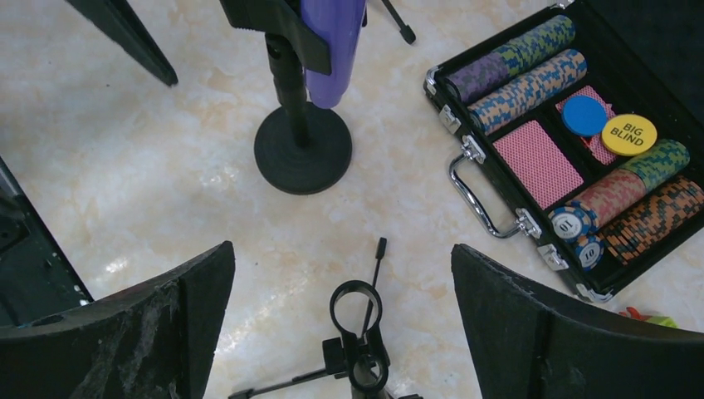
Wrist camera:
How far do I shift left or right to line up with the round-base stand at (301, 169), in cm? Left 5.0cm
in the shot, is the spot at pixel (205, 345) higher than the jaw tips No
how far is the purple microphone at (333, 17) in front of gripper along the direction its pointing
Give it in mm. 96mm
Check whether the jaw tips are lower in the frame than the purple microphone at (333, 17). Yes
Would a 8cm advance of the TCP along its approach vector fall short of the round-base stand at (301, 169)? Yes
